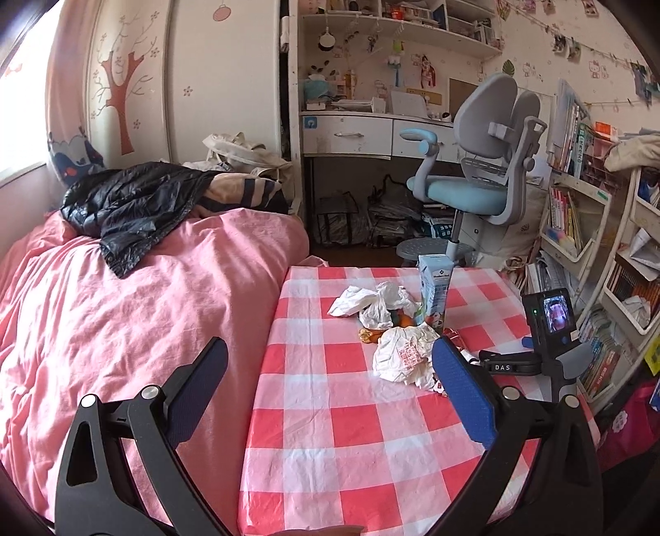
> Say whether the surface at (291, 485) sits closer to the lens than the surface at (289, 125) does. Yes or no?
Yes.
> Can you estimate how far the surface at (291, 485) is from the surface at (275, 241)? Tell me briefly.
About 19 inches.
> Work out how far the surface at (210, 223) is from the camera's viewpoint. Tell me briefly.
Looks like 22 inches.
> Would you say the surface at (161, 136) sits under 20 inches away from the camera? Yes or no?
No.
